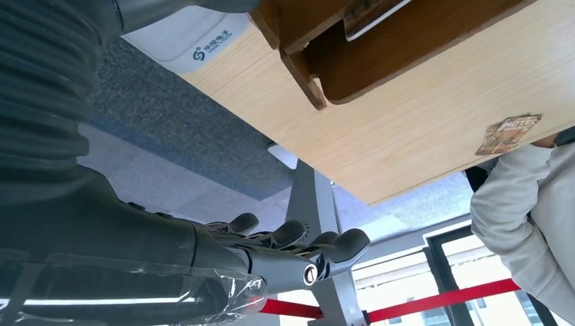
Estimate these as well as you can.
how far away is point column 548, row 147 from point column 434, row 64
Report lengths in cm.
Just about 55.4 cm.
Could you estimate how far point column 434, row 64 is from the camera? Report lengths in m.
It's 0.301 m away.
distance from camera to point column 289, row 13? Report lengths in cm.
Maybe 12.9 cm.
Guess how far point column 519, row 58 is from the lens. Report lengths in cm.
30.9 cm, roughly.
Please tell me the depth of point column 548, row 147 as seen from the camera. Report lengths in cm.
The depth is 64.5 cm.
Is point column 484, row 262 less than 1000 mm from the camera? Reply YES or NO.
NO
